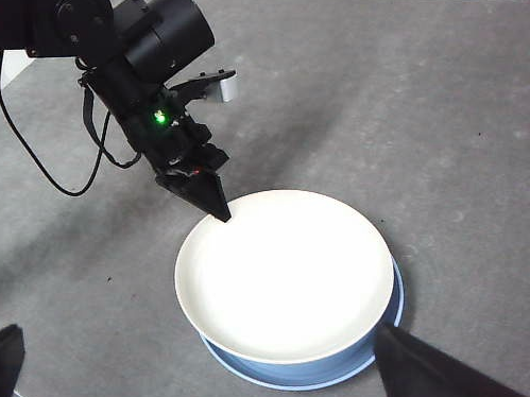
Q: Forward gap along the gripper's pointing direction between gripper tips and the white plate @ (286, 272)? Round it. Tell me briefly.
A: 0.32 m.
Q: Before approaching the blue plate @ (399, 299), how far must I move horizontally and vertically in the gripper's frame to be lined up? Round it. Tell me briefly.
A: You'd move 0.19 m right and 0.16 m down.
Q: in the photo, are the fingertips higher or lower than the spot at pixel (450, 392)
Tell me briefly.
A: In the photo, the fingertips appear higher than the spot at pixel (450, 392).
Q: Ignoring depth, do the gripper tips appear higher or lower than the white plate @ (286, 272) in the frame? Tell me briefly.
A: The gripper tips are lower in the frame.
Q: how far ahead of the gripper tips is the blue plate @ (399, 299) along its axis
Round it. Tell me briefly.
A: About 0.28 m.
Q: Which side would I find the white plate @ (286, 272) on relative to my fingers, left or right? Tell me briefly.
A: Right, I think.
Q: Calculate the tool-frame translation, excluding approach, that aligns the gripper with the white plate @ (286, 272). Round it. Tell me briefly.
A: Shift 0.09 m right and 0.15 m down.
